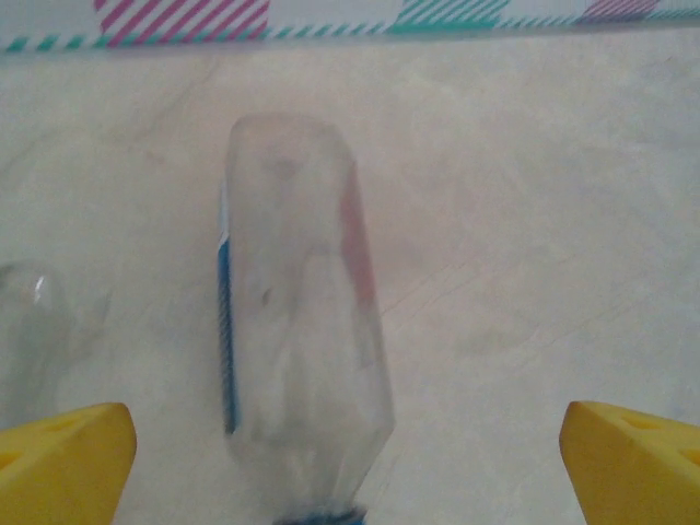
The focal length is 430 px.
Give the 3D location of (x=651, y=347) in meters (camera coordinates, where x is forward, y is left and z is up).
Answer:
(0.239, -0.173, -0.047)

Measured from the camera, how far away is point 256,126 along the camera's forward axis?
215 mm

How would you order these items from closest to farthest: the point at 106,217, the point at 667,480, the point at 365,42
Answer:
the point at 667,480
the point at 106,217
the point at 365,42

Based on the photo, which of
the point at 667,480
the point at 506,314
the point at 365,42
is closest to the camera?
the point at 667,480

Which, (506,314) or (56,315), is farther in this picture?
(506,314)

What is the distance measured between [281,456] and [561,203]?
21.0cm

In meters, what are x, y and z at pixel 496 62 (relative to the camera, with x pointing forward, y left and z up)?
(0.282, -0.101, 0.133)

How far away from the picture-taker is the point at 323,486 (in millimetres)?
170

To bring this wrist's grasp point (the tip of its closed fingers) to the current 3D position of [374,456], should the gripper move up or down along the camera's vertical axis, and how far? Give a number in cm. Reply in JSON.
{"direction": "down", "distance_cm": 4.6}

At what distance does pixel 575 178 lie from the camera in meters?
0.266

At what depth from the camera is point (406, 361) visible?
197mm

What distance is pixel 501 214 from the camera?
0.789ft

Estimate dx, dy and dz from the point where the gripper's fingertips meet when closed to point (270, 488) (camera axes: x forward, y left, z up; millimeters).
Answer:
(72, 29, -51)

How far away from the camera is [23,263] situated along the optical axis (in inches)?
6.54

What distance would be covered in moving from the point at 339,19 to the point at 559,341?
0.228 meters

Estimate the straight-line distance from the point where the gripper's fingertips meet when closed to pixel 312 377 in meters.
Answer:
0.092

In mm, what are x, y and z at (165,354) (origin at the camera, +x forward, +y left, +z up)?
(170, 71, -36)

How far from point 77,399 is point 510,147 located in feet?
0.836

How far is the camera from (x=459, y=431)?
0.193 metres

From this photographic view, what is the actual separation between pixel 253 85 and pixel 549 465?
0.778ft

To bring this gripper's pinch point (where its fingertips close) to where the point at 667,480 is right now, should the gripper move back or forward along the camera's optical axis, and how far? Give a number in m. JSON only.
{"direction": "back", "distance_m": 0.028}

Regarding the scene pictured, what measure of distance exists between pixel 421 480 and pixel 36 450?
15.2cm

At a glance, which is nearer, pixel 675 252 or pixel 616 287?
pixel 616 287

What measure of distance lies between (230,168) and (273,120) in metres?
0.037

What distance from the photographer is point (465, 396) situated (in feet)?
0.652

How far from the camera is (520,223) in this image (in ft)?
0.794

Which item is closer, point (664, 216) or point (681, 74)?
point (664, 216)
